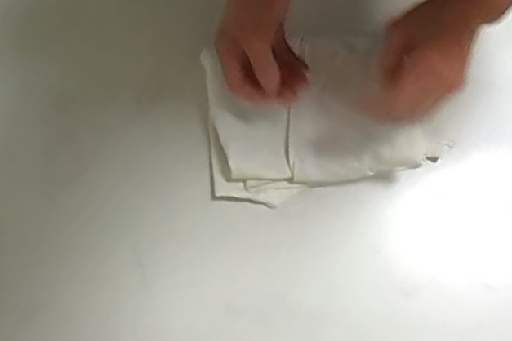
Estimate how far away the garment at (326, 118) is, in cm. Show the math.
Opposite edges: (209, 144), (449, 145)
True size ≈ 26.6 cm
Size in pixels = √((449 - 209)² + (145 - 144)²) = 240 px
Focal length ≈ 510 px
Depth = focal length × true size / size in pixels = 510 × 26.6 / 240 = 56.5 cm
